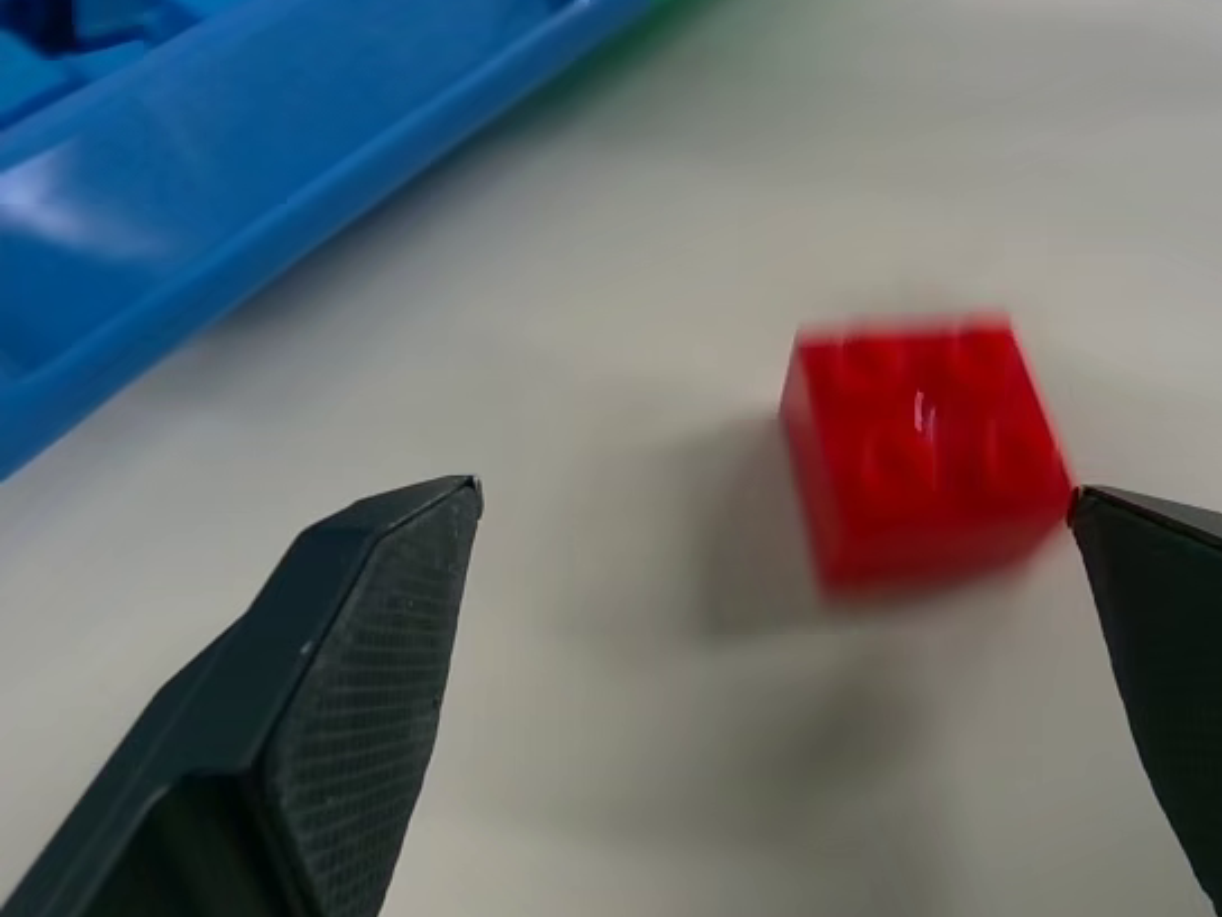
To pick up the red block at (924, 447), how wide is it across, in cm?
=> 3.6 cm, roughly.
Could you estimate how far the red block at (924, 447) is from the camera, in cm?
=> Estimated at 11.6 cm.
